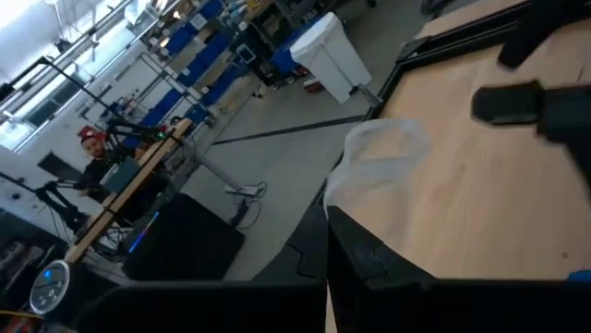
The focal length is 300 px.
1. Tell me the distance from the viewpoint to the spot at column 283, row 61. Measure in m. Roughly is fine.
Roughly 2.95m.
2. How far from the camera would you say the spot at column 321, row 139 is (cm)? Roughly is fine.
Its depth is about 240cm.
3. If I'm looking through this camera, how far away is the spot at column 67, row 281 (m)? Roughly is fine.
Looks like 0.69m.
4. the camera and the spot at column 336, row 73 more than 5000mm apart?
no
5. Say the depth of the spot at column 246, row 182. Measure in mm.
Depth: 2880mm.
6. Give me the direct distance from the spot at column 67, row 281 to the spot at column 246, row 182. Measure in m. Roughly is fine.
It comes to 2.20m.
